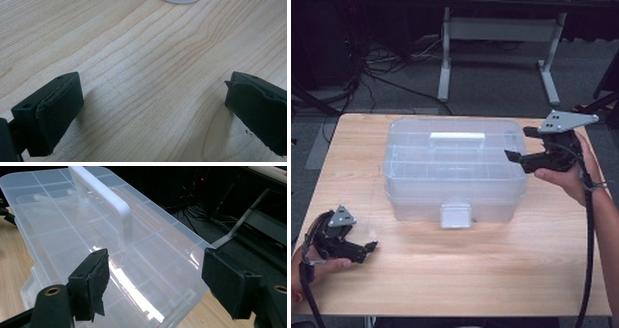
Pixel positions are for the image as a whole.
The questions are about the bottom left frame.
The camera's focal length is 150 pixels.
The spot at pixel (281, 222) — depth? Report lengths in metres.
Roughly 1.266 m

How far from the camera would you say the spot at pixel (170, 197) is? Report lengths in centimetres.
Roughly 166.4 cm

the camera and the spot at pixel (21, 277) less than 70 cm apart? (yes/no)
Yes

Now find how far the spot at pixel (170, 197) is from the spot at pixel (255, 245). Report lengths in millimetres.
Roughly 1066 mm

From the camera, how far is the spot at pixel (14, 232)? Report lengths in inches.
Roughly 15.0 in

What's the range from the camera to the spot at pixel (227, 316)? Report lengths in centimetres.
Roughly 32.0 cm

